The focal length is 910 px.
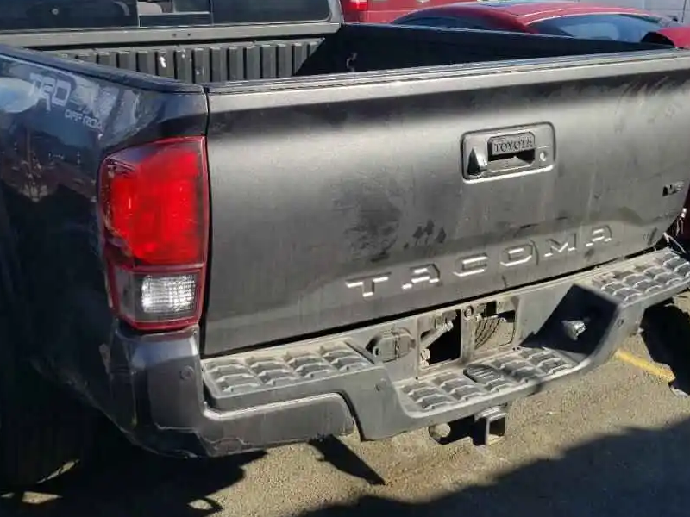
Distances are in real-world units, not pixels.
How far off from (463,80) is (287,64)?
2.28 m

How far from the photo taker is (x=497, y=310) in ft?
10.1

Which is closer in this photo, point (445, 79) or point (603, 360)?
point (445, 79)

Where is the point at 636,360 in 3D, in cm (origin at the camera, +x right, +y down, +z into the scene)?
(150, 52, 484)

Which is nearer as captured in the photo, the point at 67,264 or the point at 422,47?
the point at 67,264

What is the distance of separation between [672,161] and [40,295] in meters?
2.28

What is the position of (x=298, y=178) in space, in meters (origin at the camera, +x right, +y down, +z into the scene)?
(-0.13, -0.22, 2.48)

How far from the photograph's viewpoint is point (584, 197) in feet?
10.3

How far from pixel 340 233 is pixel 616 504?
68.3 inches

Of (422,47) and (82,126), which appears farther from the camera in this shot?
(422,47)

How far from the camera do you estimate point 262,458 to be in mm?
3817

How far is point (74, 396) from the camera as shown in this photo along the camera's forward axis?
9.36 ft

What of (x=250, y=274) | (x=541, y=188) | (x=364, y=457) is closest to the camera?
(x=250, y=274)

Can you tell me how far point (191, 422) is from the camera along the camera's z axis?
7.92 ft

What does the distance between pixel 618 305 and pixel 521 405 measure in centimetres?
128

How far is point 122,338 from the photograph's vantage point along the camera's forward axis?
2.40 metres

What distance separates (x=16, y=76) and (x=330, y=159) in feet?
3.90

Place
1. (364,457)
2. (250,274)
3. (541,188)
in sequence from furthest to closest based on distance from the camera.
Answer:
1. (364,457)
2. (541,188)
3. (250,274)

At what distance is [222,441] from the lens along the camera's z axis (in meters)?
2.47

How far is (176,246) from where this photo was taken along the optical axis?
234 centimetres

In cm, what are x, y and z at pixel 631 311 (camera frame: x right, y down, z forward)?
(97, 18, 317)

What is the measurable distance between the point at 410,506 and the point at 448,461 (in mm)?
376

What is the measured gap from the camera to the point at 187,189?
7.56ft
